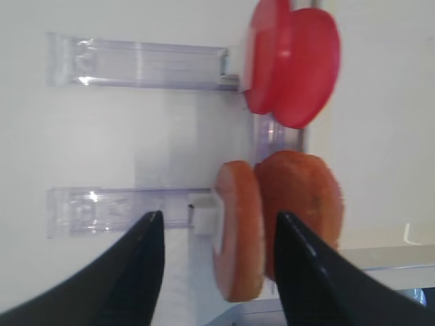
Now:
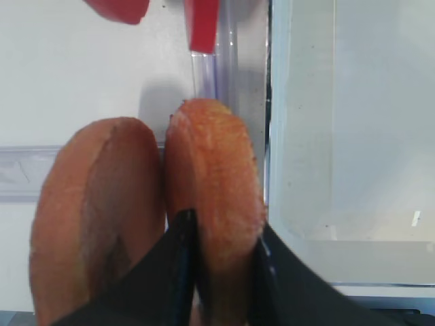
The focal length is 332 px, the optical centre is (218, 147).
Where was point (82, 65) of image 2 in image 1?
[192, 137]
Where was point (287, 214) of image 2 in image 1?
hidden
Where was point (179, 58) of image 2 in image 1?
[247, 135]
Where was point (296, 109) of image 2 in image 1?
hidden
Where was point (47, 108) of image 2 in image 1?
[164, 162]
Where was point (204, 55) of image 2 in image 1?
[261, 134]
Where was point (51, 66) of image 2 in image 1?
[173, 137]
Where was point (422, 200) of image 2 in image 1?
[372, 218]
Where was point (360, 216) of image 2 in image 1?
[342, 231]
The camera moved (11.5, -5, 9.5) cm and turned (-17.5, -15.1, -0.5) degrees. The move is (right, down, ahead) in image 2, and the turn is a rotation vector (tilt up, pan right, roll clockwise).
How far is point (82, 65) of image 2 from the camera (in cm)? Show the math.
In image 1: (192, 137)
Lens distortion: small
Without the rotation = (192, 137) rotated by (17.5, 15.1, 0.5) degrees = (283, 30)
Shift in x = 283 − 82 = 201 px
Pixels from centre = 283 − 218 = 65 px
Depth = (focal length × move right − pixels from centre × move ahead) / shift = (332 × 11.5 − 65 × 9.5) / 201 = (3818 − 617.5) / 201 = 3200.5 / 201 = 15.9 cm
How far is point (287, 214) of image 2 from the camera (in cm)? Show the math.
In image 1: hidden, so can't triangulate
Depth ≈ 18.8 cm
